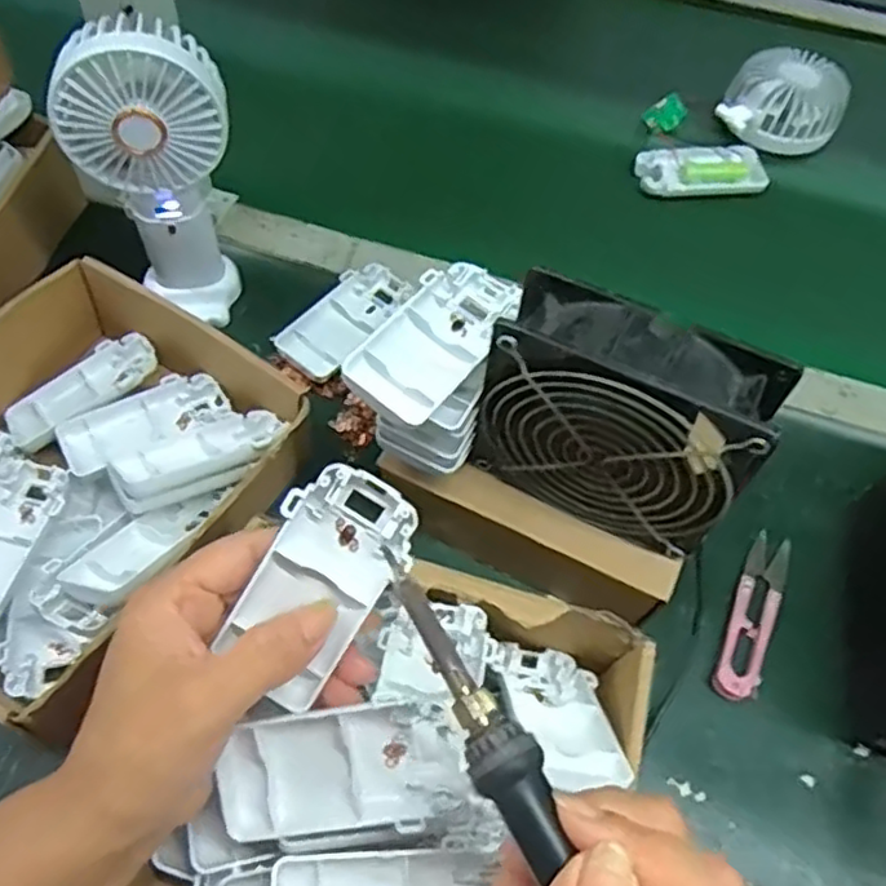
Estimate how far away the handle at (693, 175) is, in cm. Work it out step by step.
Opposite edges: (634, 176), (765, 169)
Real size: about 10.2 cm
Size in the image = sqrt((765 - 634)^2 + (176 - 169)^2) = 131 px
Focal length: about 790 px
Depth = focal length * real size / size in the image = 790 * 10.2 / 131 = 61.5 cm
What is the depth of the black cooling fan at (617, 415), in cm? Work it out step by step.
Opposite edges: (494, 334), (775, 447)
Real size: about 14.1 cm
Size in the image = sqrt((775 - 494)^2 + (447 - 334)^2) = 303 px
Depth = focal length * real size / size in the image = 790 * 14.1 / 303 = 36.8 cm
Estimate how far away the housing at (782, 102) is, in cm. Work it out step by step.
Opposite edges: (734, 75), (839, 127)
Real size: about 9.2 cm
Size in the image = sqrt((839 - 734)^2 + (127 - 75)^2) = 117 px
Depth = focal length * real size / size in the image = 790 * 9.2 / 117 = 62.1 cm
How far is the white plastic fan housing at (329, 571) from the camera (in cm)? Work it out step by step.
Opposite edges: (402, 496), (267, 698)
Real size: about 9.4 cm
Size in the image = sqrt((402 - 267)^2 + (698 - 496)^2) = 243 px
Depth = focal length * real size / size in the image = 790 * 9.4 / 243 = 30.6 cm
